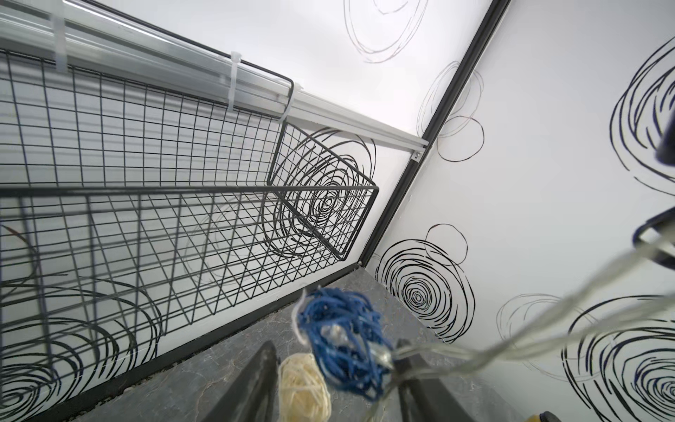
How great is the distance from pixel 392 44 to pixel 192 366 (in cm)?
60.4

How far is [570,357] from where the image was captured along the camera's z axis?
0.55 meters

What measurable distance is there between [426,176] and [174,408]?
734 mm

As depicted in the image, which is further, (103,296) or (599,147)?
(599,147)

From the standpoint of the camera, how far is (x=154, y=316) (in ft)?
1.20

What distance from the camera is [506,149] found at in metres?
0.59

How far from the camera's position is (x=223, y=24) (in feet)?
0.75

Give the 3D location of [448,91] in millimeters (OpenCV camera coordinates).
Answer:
(305, -308, 638)

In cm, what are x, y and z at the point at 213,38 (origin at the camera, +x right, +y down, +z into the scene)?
(-11.8, -15.9, 23.0)

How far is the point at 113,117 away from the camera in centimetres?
19.5

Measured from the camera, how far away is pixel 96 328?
12.18 inches

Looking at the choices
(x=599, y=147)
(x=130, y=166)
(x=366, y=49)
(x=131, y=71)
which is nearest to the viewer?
(x=131, y=71)

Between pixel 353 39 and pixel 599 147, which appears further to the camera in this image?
pixel 599 147

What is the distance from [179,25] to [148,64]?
0.06m

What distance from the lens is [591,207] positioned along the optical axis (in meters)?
0.51

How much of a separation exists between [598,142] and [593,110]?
0.06m

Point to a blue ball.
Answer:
[343,351]

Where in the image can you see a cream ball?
(303, 387)

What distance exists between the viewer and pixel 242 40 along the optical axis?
0.814 ft
